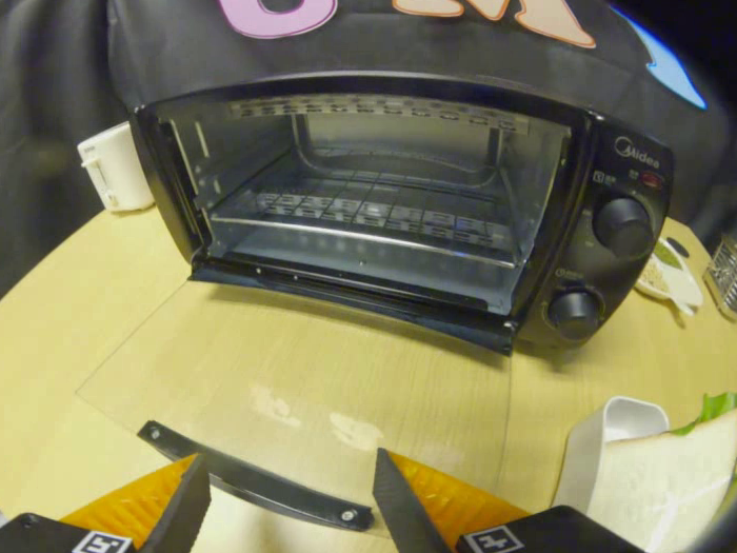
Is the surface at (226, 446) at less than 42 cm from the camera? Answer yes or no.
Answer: yes
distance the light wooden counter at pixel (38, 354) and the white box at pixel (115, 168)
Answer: approx 32.1 cm
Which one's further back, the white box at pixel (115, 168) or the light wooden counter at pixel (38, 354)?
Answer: That would be the white box.
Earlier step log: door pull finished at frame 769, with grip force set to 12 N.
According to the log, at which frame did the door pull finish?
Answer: Frame 769
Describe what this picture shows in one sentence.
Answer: A black Midea toaster oven with its glass door open sits on a light wooden table, with a gripper's orange-and-black fingers in the foreground and a few white items around it.
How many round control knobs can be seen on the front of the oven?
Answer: There are two round knobs on the front of the oven.
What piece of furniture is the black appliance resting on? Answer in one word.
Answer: Table
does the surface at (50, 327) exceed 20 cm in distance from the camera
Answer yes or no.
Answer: yes
